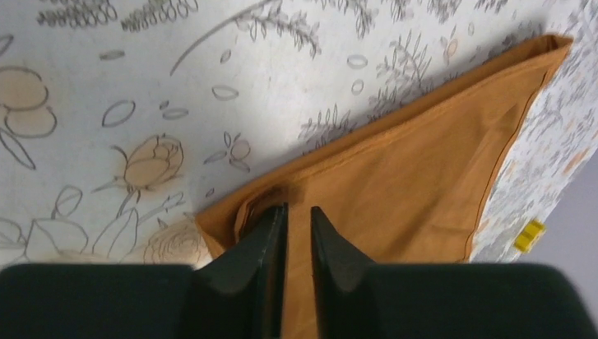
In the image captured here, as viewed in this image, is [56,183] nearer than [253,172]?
Yes

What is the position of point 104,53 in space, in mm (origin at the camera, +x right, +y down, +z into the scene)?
(-46, -28, 84)

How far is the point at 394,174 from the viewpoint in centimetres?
18.6

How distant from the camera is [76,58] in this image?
81 mm

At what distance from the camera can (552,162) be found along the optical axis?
1.402 ft

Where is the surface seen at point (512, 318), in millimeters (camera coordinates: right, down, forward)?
(19, 13, 31)

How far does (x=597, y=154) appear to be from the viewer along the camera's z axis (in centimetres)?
60.3

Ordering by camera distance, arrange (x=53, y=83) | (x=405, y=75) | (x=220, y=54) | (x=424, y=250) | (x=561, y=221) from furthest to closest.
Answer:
1. (x=561, y=221)
2. (x=424, y=250)
3. (x=405, y=75)
4. (x=220, y=54)
5. (x=53, y=83)

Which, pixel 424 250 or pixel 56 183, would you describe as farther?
pixel 424 250

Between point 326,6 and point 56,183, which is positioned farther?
point 326,6

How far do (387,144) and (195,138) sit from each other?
91 mm

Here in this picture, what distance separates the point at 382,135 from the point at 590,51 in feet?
0.868

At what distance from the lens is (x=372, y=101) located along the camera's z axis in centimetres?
15.4

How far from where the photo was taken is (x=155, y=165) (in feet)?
0.355

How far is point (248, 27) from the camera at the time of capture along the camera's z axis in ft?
0.335

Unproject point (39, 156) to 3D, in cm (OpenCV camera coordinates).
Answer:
(-6.4, -0.3, 8.7)

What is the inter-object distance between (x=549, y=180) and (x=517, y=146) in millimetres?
224

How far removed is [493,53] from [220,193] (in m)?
0.171

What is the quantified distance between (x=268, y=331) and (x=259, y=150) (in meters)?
0.061

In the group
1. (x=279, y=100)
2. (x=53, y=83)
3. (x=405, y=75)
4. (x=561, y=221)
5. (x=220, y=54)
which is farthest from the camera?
(x=561, y=221)

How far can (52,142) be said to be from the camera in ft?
0.287

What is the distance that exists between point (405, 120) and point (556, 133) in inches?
11.89

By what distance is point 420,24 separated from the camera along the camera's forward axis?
0.479 feet
